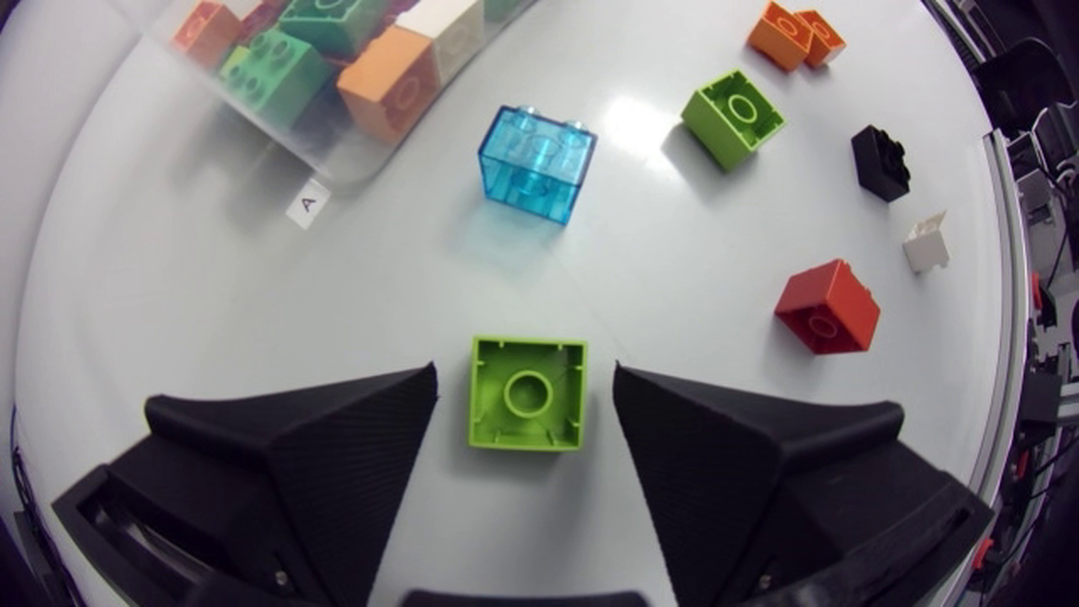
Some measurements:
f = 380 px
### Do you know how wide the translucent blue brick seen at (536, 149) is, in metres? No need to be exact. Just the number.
0.03

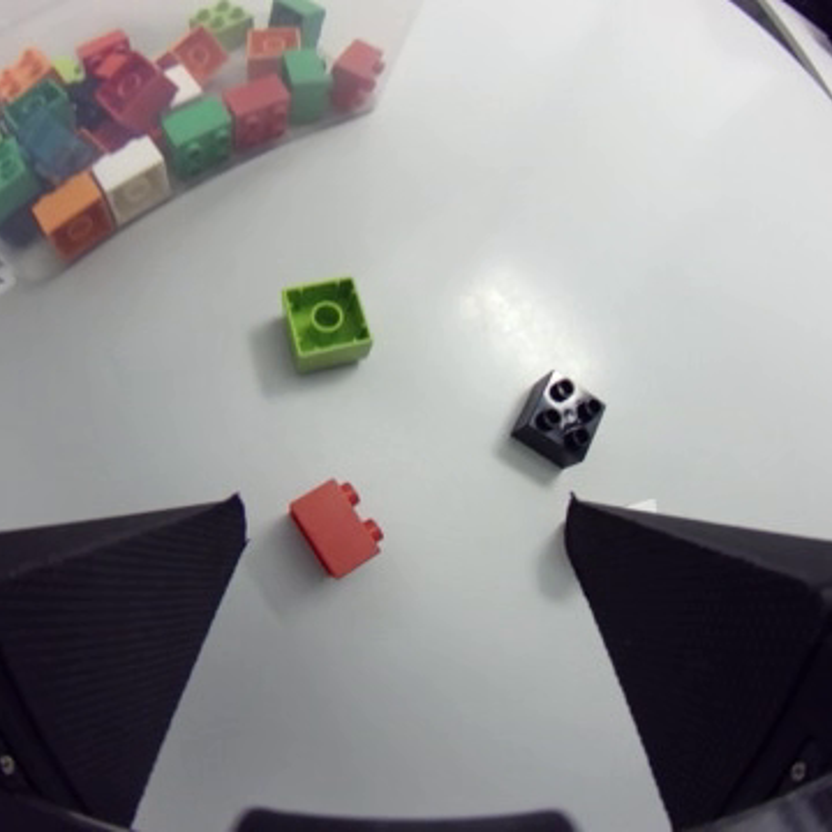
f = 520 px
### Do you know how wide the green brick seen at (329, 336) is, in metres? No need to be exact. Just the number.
0.03

